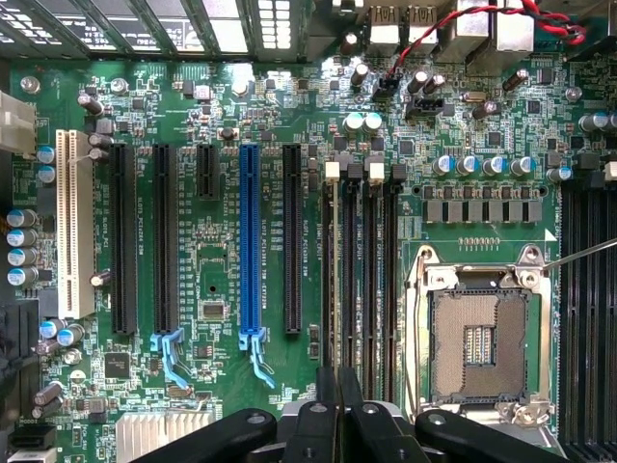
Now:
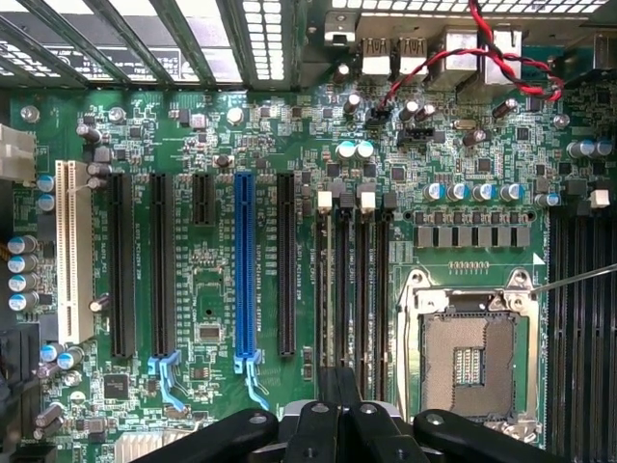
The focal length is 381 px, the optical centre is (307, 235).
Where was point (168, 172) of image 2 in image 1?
[171, 143]
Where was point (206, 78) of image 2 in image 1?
[211, 48]
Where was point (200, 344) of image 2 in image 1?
[203, 322]
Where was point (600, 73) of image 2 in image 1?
[614, 42]
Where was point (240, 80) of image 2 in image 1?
[246, 50]
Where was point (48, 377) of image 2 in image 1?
[48, 354]
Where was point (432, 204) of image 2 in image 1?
[441, 178]
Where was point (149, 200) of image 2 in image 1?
[152, 172]
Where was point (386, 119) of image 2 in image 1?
[394, 89]
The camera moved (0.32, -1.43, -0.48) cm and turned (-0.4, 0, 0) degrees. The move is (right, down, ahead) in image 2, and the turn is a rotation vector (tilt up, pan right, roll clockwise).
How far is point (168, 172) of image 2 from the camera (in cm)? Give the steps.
Match in image 1: (171, 143)
Lens distortion: small
With the camera's turn undone = (171, 143) rotated by (0.4, 0, 0) degrees = (171, 140)
Shift in y = 140 - 172 = -32 px
Pixels from centre = 140 - 235 = -95 px
Depth = (focal length × move down - pixels from centre × move ahead) / shift = (381 × (-1.43) - (-95) × (-0.48)) / (-32) = (-544.83 - 45.6) / (-32) = -590.43 / (-32) = 18.5 cm
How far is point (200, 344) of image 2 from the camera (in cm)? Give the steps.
Match in image 1: (203, 322)
Lens distortion: small
With the camera's turn undone = (203, 322) rotated by (0.4, 0, 0) degrees = (203, 319)
Shift in y = 319 - 344 = -25 px
Pixels from centre = 319 - 235 = 84 px
Depth = (focal length × move down - pixels from centre × move ahead) / shift = (381 × (-1.43) - 84 × (-0.48)) / (-25) = (-544.83 - (-40.32)) / (-25) = -504.51 / (-25) = 20.2 cm
